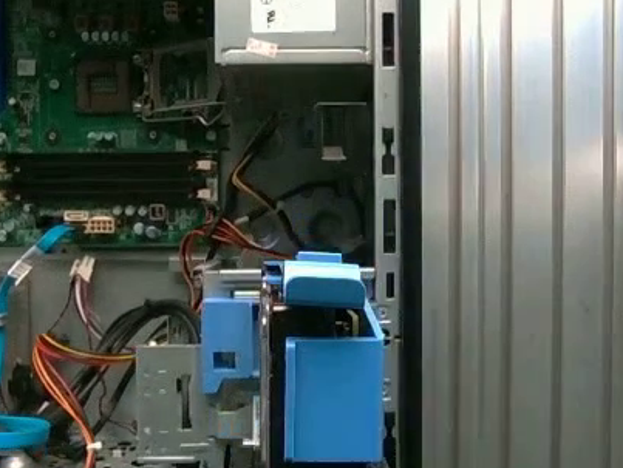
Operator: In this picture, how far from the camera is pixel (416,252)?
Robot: Somewhere near 30.0 centimetres.
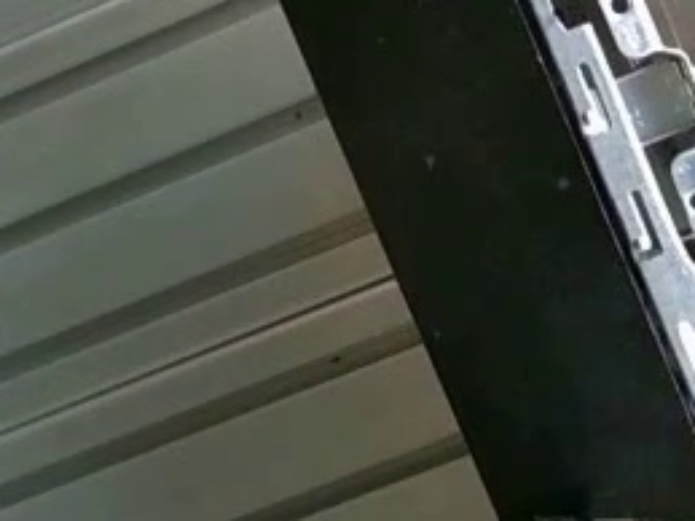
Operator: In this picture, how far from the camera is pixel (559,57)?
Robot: Somewhere near 16.5 centimetres.
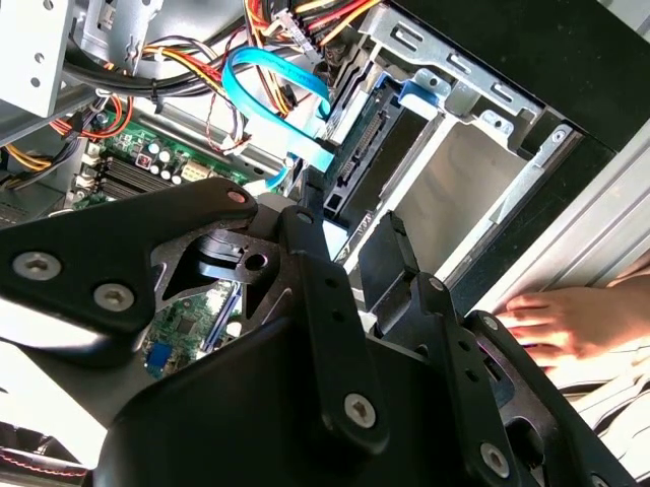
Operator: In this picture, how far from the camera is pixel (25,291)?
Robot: Somewhere near 6.0 centimetres.
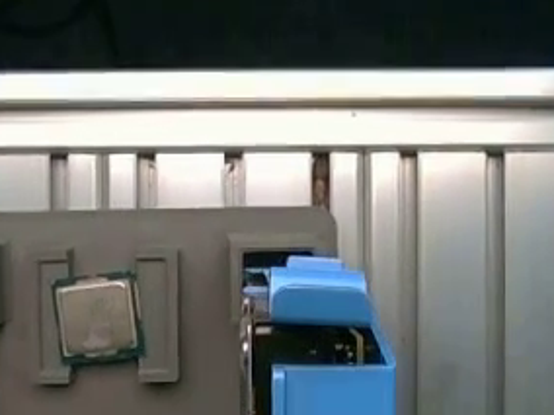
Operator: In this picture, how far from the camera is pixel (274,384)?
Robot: Somewhere near 12.1 centimetres.
